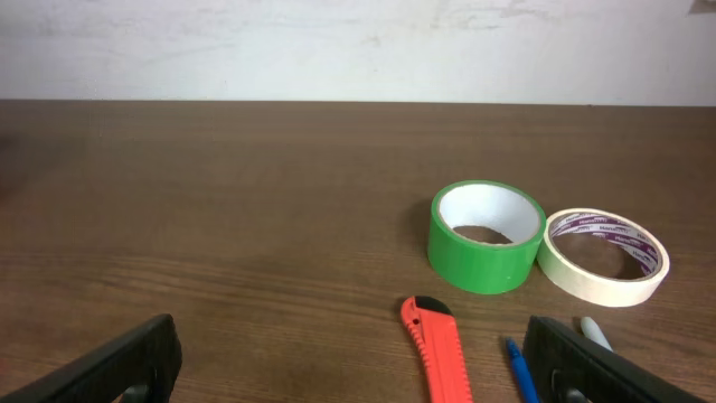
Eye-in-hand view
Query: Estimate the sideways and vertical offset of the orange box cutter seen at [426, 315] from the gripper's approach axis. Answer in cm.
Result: 5.1 cm right / 11.2 cm down
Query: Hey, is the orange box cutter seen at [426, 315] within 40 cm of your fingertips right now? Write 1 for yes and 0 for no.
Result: 1
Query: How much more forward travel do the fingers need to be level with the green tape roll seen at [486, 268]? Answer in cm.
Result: around 15.7 cm
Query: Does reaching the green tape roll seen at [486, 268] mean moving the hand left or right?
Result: right
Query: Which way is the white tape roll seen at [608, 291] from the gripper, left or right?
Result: right
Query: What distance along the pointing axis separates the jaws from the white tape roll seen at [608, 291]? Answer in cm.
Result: around 14.6 cm
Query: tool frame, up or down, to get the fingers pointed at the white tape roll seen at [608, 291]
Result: down
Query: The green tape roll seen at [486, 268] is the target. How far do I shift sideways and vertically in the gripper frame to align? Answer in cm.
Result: 9.8 cm right / 8.8 cm down
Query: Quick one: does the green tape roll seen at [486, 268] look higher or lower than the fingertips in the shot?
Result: higher
